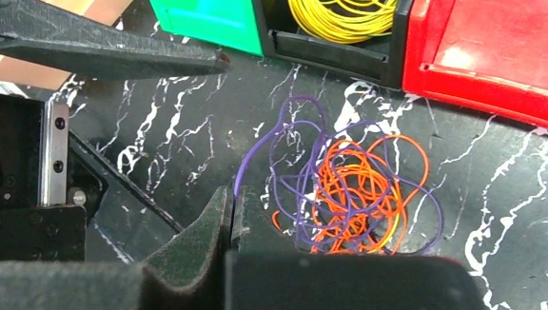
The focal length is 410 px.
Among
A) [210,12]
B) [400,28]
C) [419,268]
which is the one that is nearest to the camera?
[419,268]

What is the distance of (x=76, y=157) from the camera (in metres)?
0.493

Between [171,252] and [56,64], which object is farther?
[56,64]

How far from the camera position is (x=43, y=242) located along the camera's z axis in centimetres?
16.7

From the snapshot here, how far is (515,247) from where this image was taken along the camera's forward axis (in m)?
0.296

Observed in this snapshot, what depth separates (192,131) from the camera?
42.4 cm

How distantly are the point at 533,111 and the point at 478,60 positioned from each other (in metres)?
0.061

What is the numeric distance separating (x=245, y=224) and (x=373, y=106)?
0.866 feet

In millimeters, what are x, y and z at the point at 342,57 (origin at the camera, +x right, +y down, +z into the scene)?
(52, -75, 317)

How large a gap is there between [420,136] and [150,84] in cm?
28.8

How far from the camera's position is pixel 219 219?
10.6cm

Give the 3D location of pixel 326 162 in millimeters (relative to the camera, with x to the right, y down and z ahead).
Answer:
(45, 6, 357)

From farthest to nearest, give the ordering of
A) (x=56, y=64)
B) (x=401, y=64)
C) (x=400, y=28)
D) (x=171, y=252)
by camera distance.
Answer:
(x=401, y=64) > (x=400, y=28) > (x=56, y=64) > (x=171, y=252)

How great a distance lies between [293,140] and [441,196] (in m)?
0.131

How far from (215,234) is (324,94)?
11.08 inches

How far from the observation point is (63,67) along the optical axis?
0.520 ft

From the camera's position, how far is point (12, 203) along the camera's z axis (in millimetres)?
172

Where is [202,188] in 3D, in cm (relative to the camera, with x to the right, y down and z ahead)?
(-7.3, 3.4, 41.5)

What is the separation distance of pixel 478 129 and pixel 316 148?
0.127m

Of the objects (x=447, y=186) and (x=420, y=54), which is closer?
(x=420, y=54)

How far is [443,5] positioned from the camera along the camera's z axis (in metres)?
0.278

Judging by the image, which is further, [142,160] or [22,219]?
[142,160]

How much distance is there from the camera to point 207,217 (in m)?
0.109
